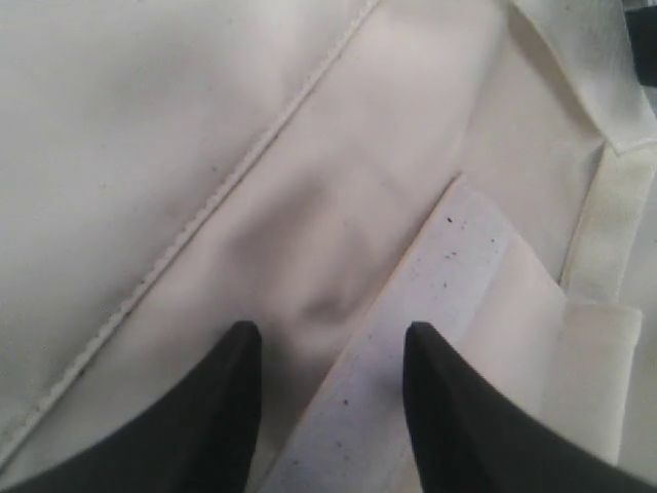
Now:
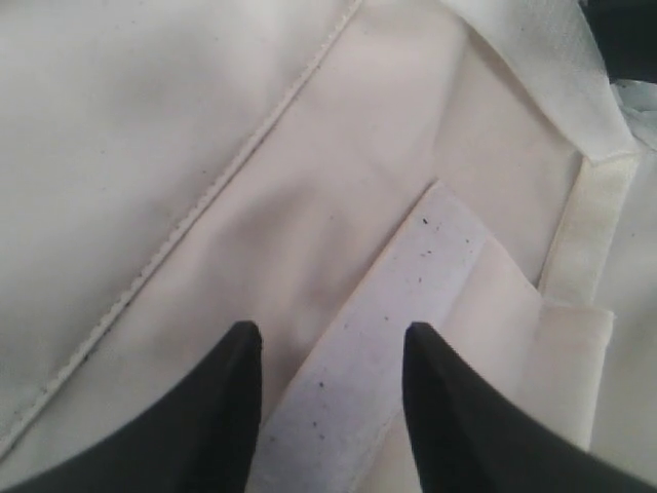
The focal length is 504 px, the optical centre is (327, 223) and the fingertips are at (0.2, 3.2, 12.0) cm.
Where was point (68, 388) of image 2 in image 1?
[62, 406]
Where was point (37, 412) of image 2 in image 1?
[28, 431]
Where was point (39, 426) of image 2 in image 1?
[30, 447]
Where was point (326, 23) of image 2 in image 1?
[349, 7]
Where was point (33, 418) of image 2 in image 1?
[24, 438]
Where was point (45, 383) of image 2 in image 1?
[37, 400]
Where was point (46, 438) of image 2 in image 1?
[38, 458]
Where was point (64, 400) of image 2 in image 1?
[57, 418]
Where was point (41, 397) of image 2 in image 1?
[33, 416]
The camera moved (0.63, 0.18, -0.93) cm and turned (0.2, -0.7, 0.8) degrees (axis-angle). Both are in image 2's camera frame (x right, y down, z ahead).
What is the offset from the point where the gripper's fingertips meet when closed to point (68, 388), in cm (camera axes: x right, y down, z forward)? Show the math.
Same point in image 1: (62, 406)
Lens distortion: small
Corrected for the turn = (62, 406) rotated by (-0.2, 0.7, -0.8) degrees = (72, 410)
Shift in y = 410 - 388 = 22 px
Pixels from centre = 410 - 223 = 187 px
Depth = (focal length · move down - pixels from centre · move ahead) / shift = (504 · 0.18 - 187 · (-0.93)) / 22 = (90.72 - (-173.91)) / 22 = 264.63 / 22 = 12.0 cm
Right of the camera = (x - centre x) · depth / focal length = (68 - 327) · 12.0 / 504 = -6.2 cm
Down from the camera = (y - centre y) · depth / focal length = (388 - 223) · 12.0 / 504 = 3.9 cm
Offset = (right, down, depth) - fingertips = (-6.2, 3.9, 12.0) - (0.2, 3.2, 12.0) = (-6.4, 0.7, 0.0) cm
Is that point where the fingertips would close? no
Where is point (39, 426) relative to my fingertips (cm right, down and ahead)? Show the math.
Same point in image 1: (30, 447)
Lens distortion: small
Corrected for the turn = (30, 447) rotated by (-0.2, 0.7, -0.8) degrees = (41, 452)
Shift in y = 452 - 426 = 26 px
Pixels from centre = 452 - 223 = 229 px
Depth = (focal length · move down - pixels from centre · move ahead) / shift = (504 · 0.18 - 229 · (-0.93)) / 26 = (90.72 - (-212.97)) / 26 = 303.69 / 26 = 11.7 cm
Right of the camera = (x - centre x) · depth / focal length = (39 - 327) · 11.7 / 504 = -6.7 cm
Down from the camera = (y - centre y) · depth / focal length = (426 - 223) · 11.7 / 504 = 4.7 cm
Offset = (right, down, depth) - fingertips = (-6.7, 4.7, 11.7) - (0.2, 3.2, 12.0) = (-6.9, 1.5, -0.3) cm
Is that point where the fingertips would close? no
